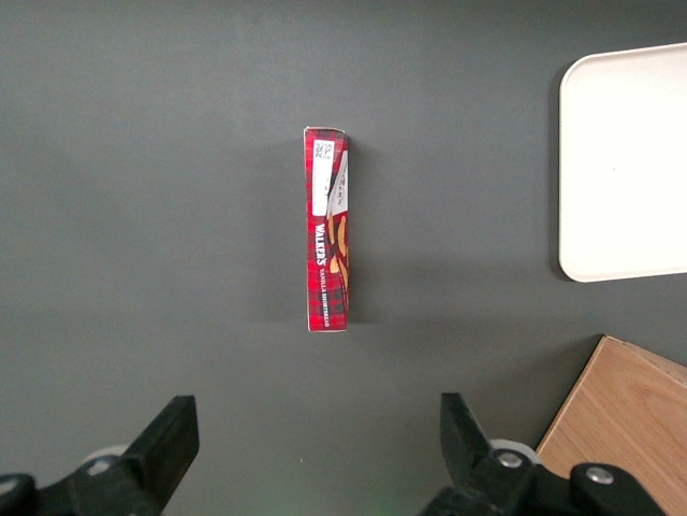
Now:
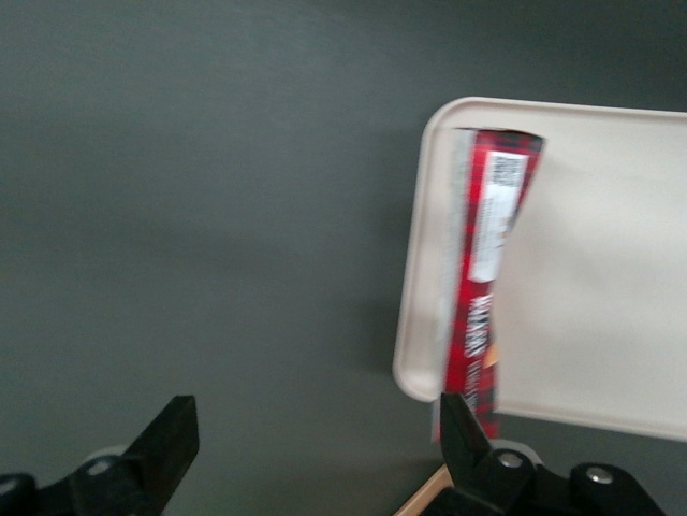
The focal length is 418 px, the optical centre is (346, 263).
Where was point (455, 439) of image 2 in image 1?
on the gripper
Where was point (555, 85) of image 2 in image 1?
[640, 35]
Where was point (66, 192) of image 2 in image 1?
[295, 183]
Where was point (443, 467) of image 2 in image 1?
[605, 332]
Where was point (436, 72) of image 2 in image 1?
[561, 43]
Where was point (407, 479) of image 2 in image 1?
[578, 352]
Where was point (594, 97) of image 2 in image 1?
[666, 37]
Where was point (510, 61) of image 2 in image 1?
[608, 27]
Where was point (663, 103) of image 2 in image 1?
out of view
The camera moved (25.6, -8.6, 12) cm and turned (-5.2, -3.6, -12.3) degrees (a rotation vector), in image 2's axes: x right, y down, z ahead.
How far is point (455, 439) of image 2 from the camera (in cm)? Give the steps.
Same point in image 1: it moves with the camera, so can't triangulate
Depth by eye ≈ 12.4 cm
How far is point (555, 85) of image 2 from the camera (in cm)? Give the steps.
Same point in image 1: (640, 35)
Lens distortion: small
Without the rotation = (640, 35) rotated by (5.2, 3.6, 12.3) degrees = (749, 49)
Shift in x = 749 - 555 = 194 px
Pixels from centre = 749 - 346 = 403 px
Depth = (focal length × move right - pixels from centre × move ahead) / shift = (418 × 25.6 - 403 × 12) / 194 = (10700.8 - 4836) / 194 = 5864.8 / 194 = 30.2 cm
